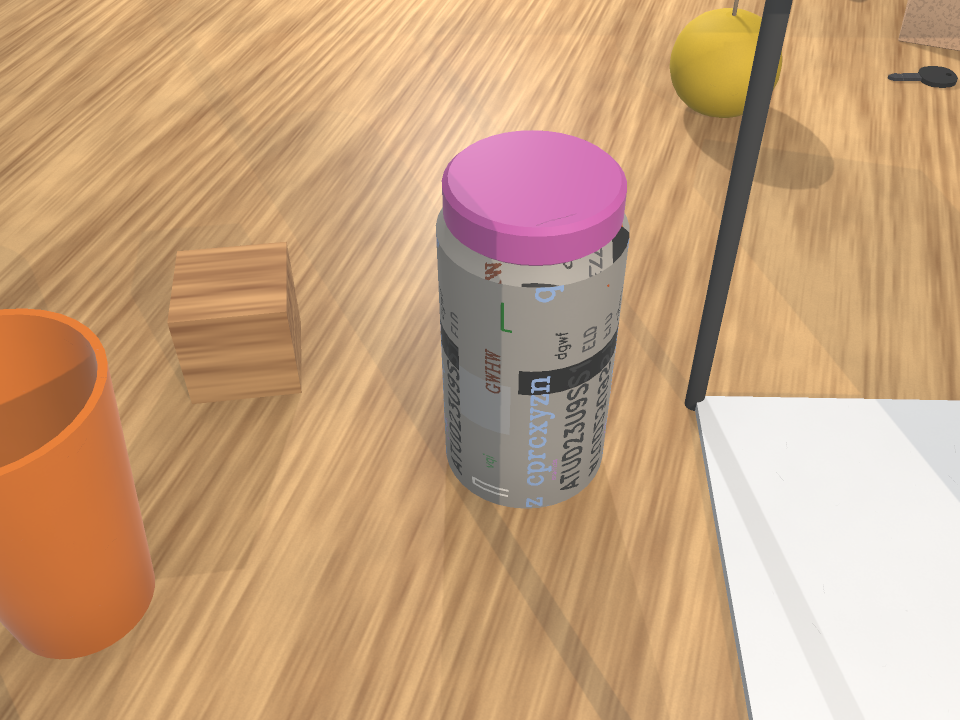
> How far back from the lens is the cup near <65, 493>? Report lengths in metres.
0.289
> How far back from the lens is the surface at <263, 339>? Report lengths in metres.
0.419
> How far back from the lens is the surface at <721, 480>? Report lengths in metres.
0.399
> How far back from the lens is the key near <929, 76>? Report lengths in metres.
0.646
